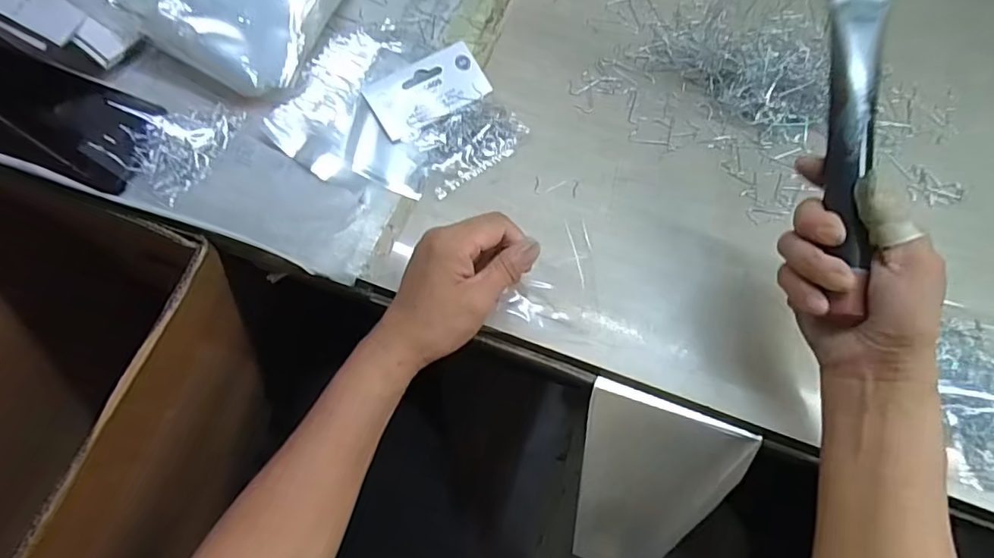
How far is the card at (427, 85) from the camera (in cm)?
45.3
